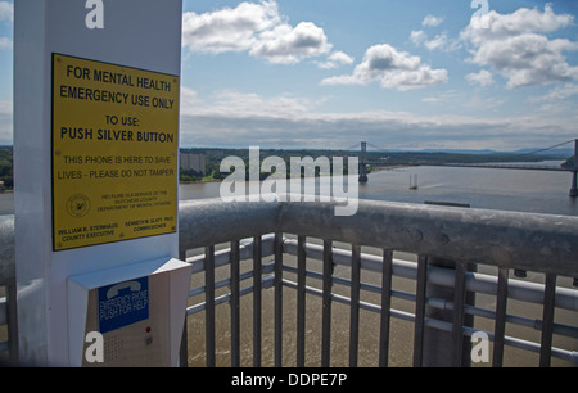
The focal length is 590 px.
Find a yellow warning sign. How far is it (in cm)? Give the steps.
Pixel: (112, 152)
Opposite edges: (109, 64), (114, 239)
Size in the image = √((114 − 109)² + (239 − 64)²) = 175 px
Actual size ≈ 43.3 cm
Depth = focal length × actual size / size in the image = 590 × 43.3 / 175 = 146.0 cm
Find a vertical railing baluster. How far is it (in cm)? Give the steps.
Pixel: (278, 299)
Opposite edges: (278, 233), (279, 366)
Size in the image = √((279 − 278)² + (366 − 233)²) = 133 px
Actual size ≈ 50.4 cm
Depth = focal length × actual size / size in the image = 590 × 50.4 / 133 = 223.6 cm
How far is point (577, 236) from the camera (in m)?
1.55
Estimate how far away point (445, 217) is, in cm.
174.5
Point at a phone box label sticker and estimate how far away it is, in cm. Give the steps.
Pixel: (123, 305)
Opposite edges: (99, 324), (148, 284)
Size in the image = √((148 − 99)² + (324 − 284)²) = 63 px
Actual size ≈ 15.9 cm
Depth = focal length × actual size / size in the image = 590 × 15.9 / 63 = 148.9 cm
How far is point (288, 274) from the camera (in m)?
2.25
